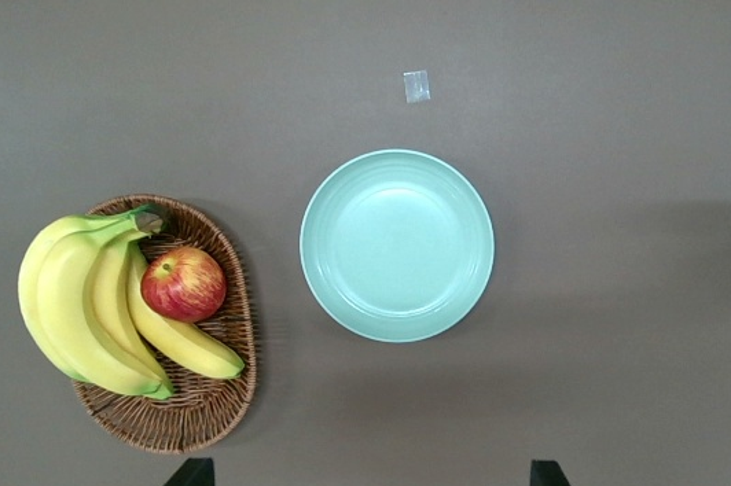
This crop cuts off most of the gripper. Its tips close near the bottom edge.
shift to point the gripper at the red apple (mm; use signs: + is right and down): [-212, -17]
Cam view up-or-down from the tool axis for the pale mint-green plate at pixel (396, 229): up
the red apple approach depth from the gripper tips (mm): 358
